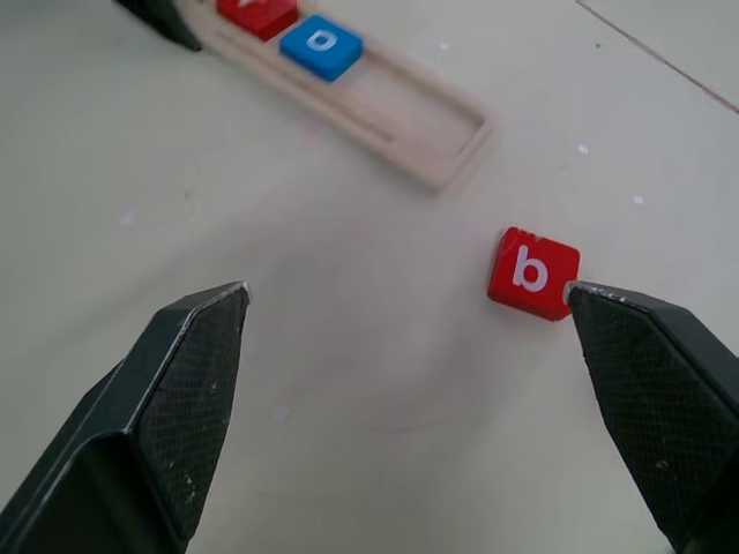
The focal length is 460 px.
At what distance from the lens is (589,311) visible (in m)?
0.093

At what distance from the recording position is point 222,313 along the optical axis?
0.085 m

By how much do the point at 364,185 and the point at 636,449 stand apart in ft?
0.448

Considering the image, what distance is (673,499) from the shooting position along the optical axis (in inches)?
2.62

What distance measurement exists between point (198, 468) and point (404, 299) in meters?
0.104

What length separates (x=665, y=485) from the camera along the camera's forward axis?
0.068 meters

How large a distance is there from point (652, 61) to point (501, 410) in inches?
8.13

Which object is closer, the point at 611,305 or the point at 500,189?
the point at 611,305

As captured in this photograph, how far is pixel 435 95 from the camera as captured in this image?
21.0 centimetres

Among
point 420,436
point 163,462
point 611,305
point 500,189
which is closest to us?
point 163,462

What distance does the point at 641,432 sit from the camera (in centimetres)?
7.4

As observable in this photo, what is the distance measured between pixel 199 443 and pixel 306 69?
0.189 meters

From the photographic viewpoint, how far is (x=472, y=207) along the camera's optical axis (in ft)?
0.605

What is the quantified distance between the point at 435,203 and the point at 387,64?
0.269 feet

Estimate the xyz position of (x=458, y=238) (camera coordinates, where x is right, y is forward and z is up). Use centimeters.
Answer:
(3.7, 17.8, 1.5)

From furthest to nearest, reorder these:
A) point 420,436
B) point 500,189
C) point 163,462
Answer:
point 500,189 → point 420,436 → point 163,462

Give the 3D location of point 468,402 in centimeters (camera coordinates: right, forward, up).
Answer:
(3.4, 14.8, -4.1)

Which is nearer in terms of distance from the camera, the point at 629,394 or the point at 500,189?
the point at 629,394

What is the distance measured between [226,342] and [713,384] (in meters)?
0.078

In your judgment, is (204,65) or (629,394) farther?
(204,65)

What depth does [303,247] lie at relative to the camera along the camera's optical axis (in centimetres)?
17.0

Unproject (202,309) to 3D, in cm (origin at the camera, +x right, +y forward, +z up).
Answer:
(-2.7, 7.7, -0.6)

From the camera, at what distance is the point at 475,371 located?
0.505 ft
